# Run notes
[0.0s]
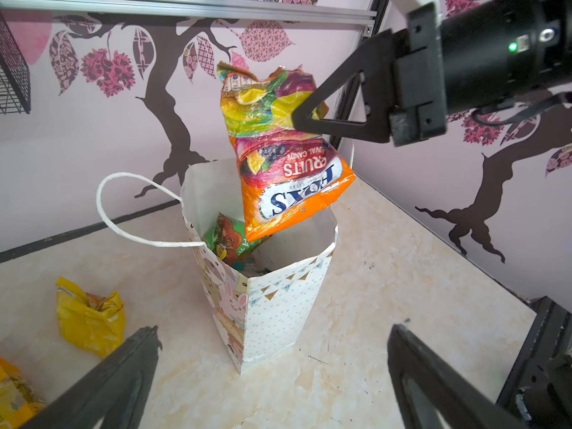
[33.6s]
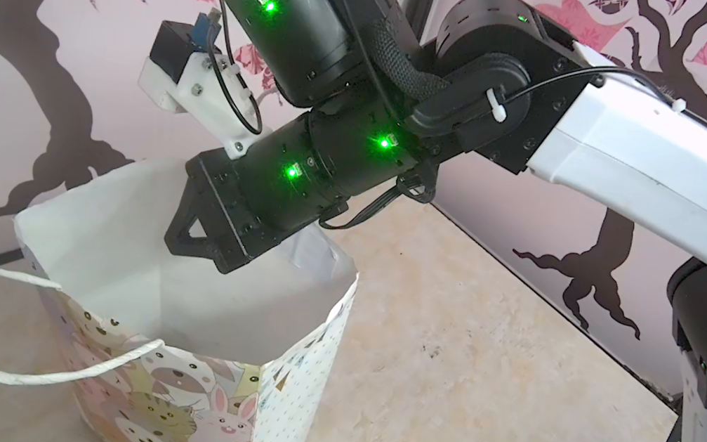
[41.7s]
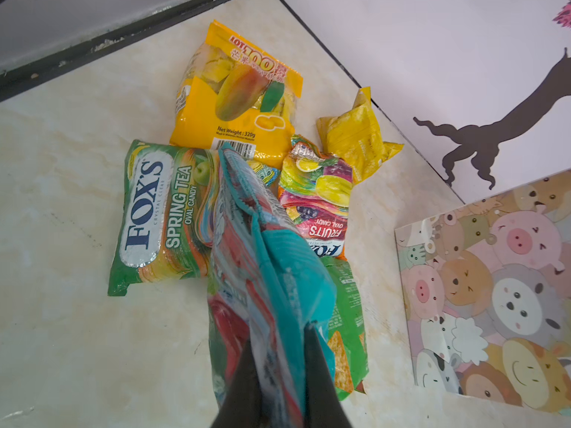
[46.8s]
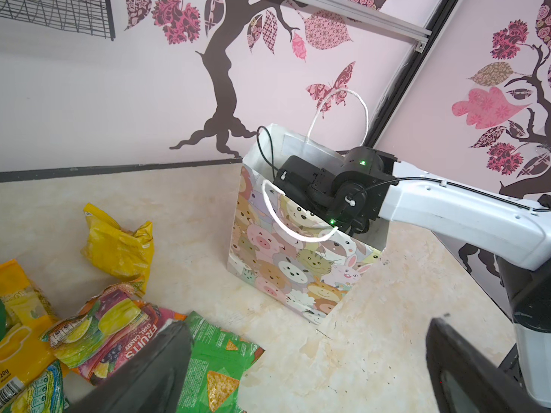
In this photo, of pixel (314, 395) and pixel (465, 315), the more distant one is pixel (465, 315).
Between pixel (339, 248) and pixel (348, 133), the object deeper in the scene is pixel (348, 133).
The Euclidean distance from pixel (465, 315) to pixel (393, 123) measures 25.2 inches.
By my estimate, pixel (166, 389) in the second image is 12.5 inches from the camera.
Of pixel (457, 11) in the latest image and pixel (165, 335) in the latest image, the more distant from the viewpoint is pixel (457, 11) in the latest image.
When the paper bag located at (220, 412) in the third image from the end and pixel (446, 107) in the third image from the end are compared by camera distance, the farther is the paper bag located at (220, 412) in the third image from the end.
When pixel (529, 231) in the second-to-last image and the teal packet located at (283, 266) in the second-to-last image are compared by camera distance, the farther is pixel (529, 231) in the second-to-last image.
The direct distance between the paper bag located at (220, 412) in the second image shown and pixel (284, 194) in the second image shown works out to 5.8 inches.
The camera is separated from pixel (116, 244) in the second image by 16.7 inches.
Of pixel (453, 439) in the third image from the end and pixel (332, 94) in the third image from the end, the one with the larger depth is pixel (453, 439) in the third image from the end.
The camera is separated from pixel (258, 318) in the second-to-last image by 3.0 inches.
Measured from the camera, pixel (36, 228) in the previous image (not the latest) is 7.6 inches away.
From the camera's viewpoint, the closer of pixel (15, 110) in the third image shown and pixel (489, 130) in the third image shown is pixel (15, 110) in the third image shown.
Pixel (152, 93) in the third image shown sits 11.0 inches from the camera.
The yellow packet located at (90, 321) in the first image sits 13.9 inches from the camera.
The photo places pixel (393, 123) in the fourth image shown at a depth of 35.7 inches.
